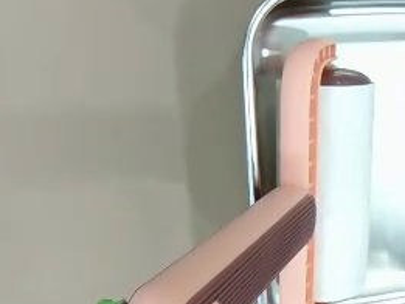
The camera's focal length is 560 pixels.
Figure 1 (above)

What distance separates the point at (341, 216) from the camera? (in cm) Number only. 23.6
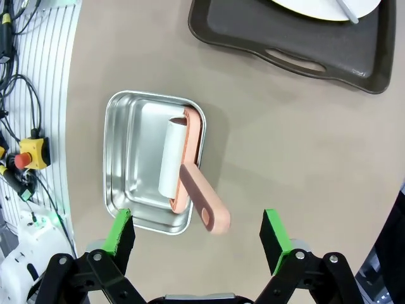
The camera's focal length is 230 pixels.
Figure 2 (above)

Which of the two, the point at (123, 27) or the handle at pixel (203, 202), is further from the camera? point at (123, 27)
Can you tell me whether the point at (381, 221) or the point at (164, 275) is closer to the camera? point at (381, 221)
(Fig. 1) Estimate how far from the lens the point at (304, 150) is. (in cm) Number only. 22.1
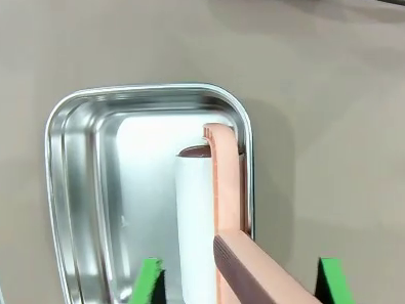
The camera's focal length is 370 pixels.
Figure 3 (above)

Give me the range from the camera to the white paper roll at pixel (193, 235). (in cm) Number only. 21.8
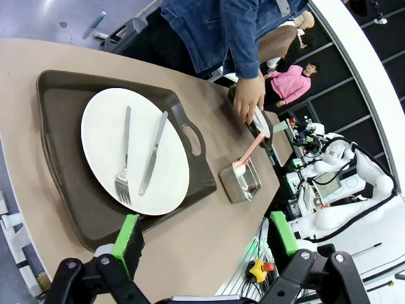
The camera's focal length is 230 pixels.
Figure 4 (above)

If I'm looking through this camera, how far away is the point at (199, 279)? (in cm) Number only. 42.1
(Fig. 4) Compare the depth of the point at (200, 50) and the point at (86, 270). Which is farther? point at (200, 50)
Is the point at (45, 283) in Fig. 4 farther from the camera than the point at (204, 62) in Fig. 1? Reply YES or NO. YES
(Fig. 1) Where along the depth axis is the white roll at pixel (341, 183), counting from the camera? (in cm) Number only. 23.3
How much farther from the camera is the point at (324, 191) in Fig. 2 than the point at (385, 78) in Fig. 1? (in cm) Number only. 4.4
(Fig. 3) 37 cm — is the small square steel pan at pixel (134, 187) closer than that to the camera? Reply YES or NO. YES
